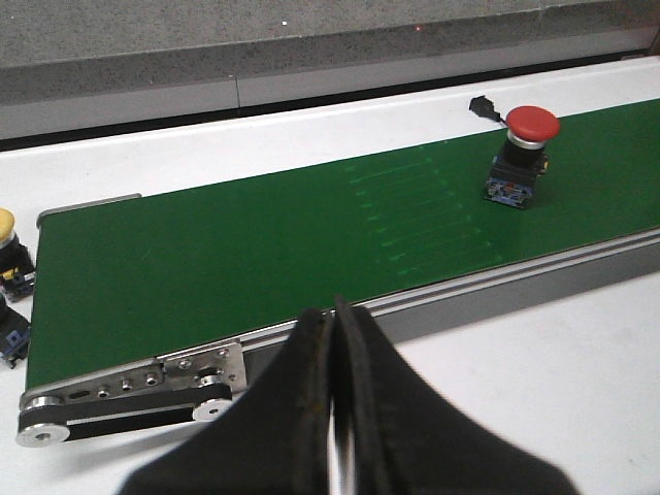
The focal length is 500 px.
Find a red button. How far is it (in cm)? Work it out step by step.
Pixel: (534, 124)
Endpoints: (507, 124), (559, 124)
Apparent size = 559 − 507 = 52 px
Real size ≈ 3.6 cm
Distance from the camera = focal length × real size / apparent size = 500 × 3.6 / 52 = 34.6 cm
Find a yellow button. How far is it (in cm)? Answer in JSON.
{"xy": [5, 216], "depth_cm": 39.1}
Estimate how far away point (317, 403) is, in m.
0.08
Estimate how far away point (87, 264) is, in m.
0.37
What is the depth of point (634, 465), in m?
0.35
